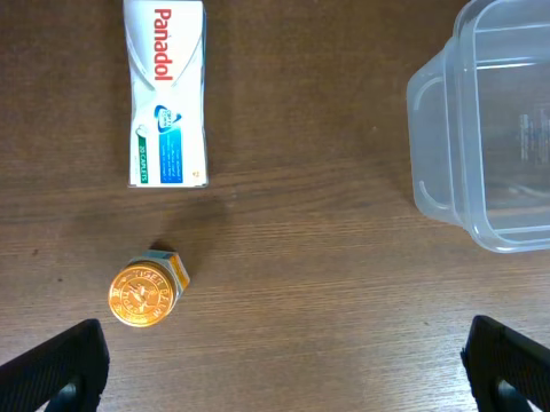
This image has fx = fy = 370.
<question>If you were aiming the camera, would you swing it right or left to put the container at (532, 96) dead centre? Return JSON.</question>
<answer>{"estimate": "right"}</answer>
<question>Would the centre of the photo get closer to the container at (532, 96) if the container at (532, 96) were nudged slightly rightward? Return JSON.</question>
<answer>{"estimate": "no"}</answer>
